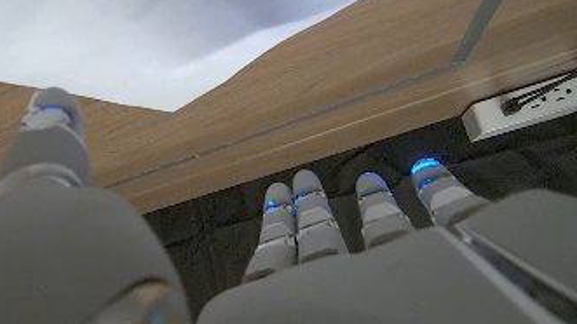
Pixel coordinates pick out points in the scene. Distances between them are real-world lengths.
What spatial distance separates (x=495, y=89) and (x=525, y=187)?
0.241 meters

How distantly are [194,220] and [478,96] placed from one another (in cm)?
57.3

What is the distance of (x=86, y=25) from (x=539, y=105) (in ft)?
2.128

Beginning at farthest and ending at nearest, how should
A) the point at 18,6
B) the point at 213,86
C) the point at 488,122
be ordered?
1. the point at 488,122
2. the point at 213,86
3. the point at 18,6

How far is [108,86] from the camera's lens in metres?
0.268

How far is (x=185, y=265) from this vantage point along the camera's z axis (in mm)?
852

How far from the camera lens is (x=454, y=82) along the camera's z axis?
52.5 centimetres

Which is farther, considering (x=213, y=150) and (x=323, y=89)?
(x=213, y=150)

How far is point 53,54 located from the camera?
0.214 metres

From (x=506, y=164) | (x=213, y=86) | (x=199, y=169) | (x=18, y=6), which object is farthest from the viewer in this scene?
(x=506, y=164)

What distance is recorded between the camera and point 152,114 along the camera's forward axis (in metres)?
0.342

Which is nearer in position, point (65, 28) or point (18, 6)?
point (18, 6)

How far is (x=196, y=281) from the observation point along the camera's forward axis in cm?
84.9

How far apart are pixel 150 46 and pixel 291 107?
0.217 m

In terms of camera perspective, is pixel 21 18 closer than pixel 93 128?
Yes

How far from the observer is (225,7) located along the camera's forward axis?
8.93 inches

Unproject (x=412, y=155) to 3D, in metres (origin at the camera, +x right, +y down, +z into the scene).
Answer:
(0.227, -0.011, 0.800)

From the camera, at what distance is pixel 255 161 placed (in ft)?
2.054

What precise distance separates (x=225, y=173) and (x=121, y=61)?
0.417 m

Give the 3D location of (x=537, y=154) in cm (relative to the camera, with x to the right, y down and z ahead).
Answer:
(42.4, -1.3, 77.5)

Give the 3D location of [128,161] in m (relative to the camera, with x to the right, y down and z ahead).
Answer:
(-0.197, -0.001, 0.444)

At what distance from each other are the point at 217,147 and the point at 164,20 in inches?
11.15

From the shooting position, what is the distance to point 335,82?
40.6 centimetres
